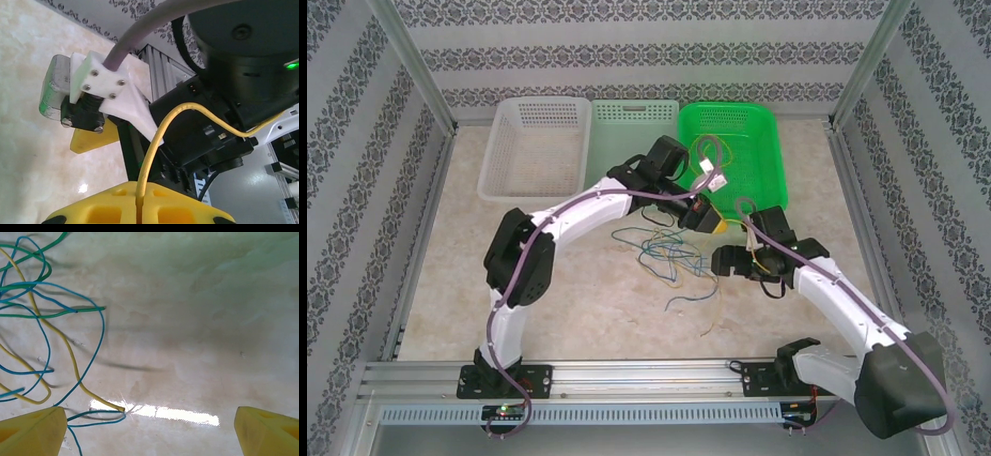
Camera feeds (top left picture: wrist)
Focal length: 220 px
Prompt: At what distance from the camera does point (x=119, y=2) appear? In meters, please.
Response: roughly 0.487 meters

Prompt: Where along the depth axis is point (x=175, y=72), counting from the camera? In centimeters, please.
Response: roughly 61.3 centimeters

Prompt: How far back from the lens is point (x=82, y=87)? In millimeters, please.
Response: roughly 114 millimeters

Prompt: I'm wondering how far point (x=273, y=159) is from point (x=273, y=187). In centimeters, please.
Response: roughly 12.7 centimeters

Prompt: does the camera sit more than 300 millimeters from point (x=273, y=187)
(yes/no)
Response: yes

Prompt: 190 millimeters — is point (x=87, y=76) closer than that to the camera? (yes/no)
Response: yes

